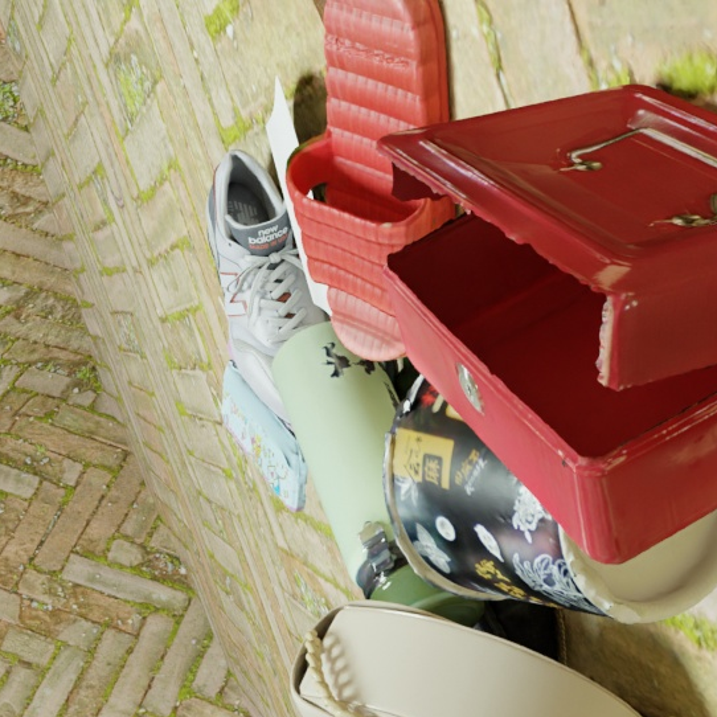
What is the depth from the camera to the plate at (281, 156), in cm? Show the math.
Edges: (275, 79), (329, 314)
Physical span parallel to the image plane ≈ 17.3 cm
Apparent span = √((329 − 275)² + (314 − 79)²) = 241 px
Focal length ≈ 1210 px
Depth = focal length × physical span / apparent span = 1210 × 17.3 / 241 = 86.9 cm
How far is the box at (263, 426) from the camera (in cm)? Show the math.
Edges: (223, 380), (305, 496)
Physical span parallel to the image plane ≈ 13.3 cm
Apparent span = √((305 − 223)² + (496 − 380)²) = 142 px
Depth = focal length × physical span / apparent span = 1210 × 13.3 / 142 = 113.3 cm
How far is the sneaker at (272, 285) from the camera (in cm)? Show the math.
Edges: (234, 149), (285, 422)
Physical span parallel to the image plane ≈ 22.5 cm
Apparent span = √((285 − 234)² + (422 − 149)²) = 278 px
Depth = focal length × physical span / apparent span = 1210 × 22.5 / 278 = 97.9 cm
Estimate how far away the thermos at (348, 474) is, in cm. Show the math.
Edges: (319, 323), (440, 616)
Physical span parallel to the image plane ≈ 20.7 cm
Apparent span = √((440 − 319)² + (616 − 323)²) = 317 px
Depth = focal length × physical span / apparent span = 1210 × 20.7 / 317 = 79.0 cm
